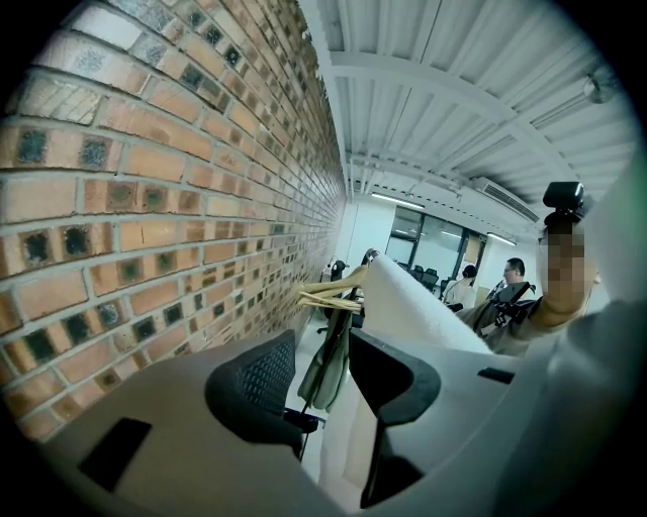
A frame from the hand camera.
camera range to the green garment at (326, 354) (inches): 31.7
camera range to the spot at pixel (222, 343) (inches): 17.1
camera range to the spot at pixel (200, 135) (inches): 8.3
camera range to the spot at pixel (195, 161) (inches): 8.9
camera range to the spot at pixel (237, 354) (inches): 2.7
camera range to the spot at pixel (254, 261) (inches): 21.6
